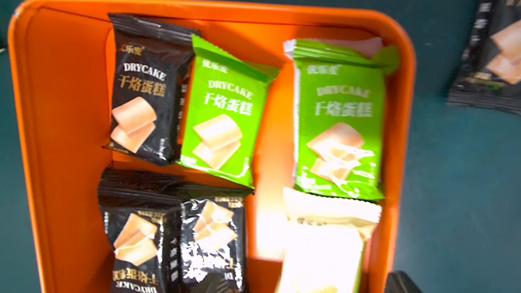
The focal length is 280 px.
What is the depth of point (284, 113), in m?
0.181
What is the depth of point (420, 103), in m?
0.173
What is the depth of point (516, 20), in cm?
14.3
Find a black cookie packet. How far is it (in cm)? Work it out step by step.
Position in the image: (214, 246)
Endpoints: (180, 244), (247, 243)
Size in the image = sqrt((247 - 180)**2 + (244 - 243)**2) = 67 px
Real size ~ 4.5 cm
Depth = focal length * real size / size in the image = 280 * 4.5 / 67 = 18.8 cm
